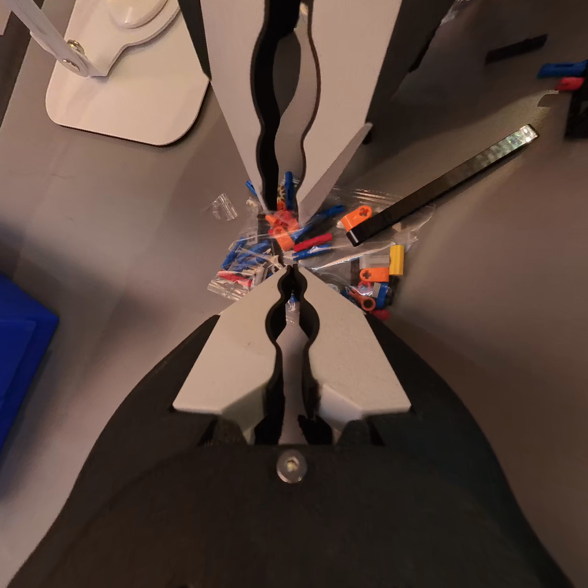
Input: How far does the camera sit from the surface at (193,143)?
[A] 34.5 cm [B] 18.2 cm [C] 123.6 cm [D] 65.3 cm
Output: B
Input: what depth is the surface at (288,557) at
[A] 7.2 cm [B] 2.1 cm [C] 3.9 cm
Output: C
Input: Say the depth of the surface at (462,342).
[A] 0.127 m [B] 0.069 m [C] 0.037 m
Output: A
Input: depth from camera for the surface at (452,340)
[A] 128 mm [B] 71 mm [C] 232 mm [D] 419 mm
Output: A
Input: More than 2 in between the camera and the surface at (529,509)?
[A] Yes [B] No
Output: A
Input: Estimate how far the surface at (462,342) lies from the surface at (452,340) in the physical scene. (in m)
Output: 0.004 m
